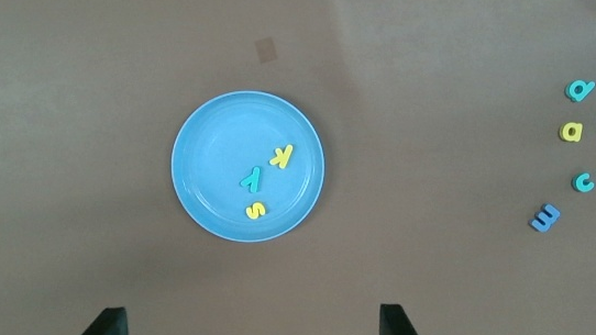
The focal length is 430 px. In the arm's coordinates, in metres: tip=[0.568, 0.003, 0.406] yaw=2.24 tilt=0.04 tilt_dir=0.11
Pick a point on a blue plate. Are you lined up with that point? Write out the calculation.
Blue plate: at (229, 176)
Spot straight below the gripper: (281, 163)
Offset right in the image ≈ -0.071 m
Offset up in the image ≈ -0.017 m
Image right, in the arm's axes = (cos(yaw), sin(yaw)) = (cos(2.24), sin(2.24)) = (-0.620, 0.784)
Image up, in the arm's axes = (-sin(yaw), cos(yaw)) = (-0.784, -0.620)
Move = offset right × image right + offset up × image up = -0.071 × (-0.620, 0.784) + (-0.017) × (-0.784, -0.620) = (0.057, -0.045) m
New position = tip + move = (0.568, 0.003) + (0.057, -0.045) = (0.625, -0.042) m
Distance to move = √(0.057² + (-0.045)²) = 0.073 m
Lined up (within 0.02 m)? 0.073 ≥ 0.02, so no
